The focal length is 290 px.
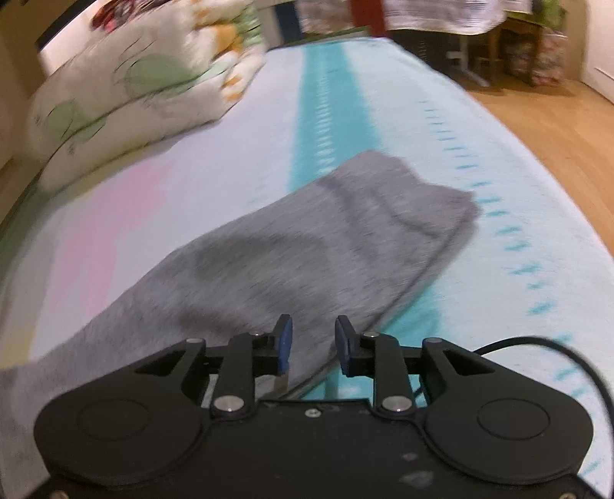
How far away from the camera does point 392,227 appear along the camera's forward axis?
0.218 metres

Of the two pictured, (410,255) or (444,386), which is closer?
(444,386)

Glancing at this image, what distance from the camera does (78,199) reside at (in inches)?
18.91

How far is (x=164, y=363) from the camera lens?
0.074 meters

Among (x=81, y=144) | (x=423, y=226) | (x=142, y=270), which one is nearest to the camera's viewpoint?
(x=423, y=226)

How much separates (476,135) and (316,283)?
0.278 metres

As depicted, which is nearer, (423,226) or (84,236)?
(423,226)

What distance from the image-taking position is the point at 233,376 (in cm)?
6.7

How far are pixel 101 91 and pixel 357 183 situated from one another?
1.718 ft

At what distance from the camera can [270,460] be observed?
0.042 meters

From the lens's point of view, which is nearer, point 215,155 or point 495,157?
point 495,157

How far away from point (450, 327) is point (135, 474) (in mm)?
179

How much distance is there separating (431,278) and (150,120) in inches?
21.12

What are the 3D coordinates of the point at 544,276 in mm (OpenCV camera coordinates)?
(173, 14, 169)

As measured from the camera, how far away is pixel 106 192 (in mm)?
437

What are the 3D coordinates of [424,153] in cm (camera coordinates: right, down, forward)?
(11.9, -11.3, 28.6)

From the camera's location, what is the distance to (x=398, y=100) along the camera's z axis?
1.252ft

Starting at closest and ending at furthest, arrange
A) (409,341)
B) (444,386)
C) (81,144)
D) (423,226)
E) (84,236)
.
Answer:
(444,386)
(409,341)
(423,226)
(84,236)
(81,144)

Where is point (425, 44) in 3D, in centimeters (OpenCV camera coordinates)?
(54.4, -105.6, 107.6)

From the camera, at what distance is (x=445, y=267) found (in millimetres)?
196

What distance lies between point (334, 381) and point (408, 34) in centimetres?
150.7

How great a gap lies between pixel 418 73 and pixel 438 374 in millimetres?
567

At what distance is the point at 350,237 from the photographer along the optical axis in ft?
0.719
